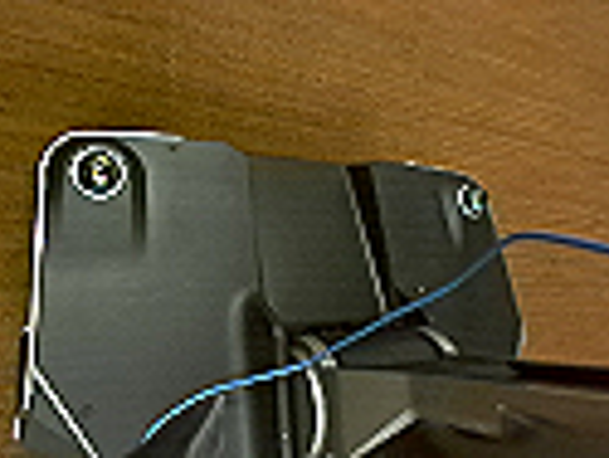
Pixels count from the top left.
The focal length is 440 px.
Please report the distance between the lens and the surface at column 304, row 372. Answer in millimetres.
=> 418 mm, roughly.
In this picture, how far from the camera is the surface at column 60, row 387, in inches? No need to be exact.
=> The camera is 16 in from the surface at column 60, row 387.
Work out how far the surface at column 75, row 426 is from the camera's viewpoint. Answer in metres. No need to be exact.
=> That's 0.39 m.
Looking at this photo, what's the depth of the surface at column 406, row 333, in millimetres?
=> It's about 484 mm away.
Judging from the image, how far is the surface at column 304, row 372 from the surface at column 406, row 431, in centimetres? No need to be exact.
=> Somewhere around 11 cm.
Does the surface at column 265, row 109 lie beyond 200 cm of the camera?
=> nope
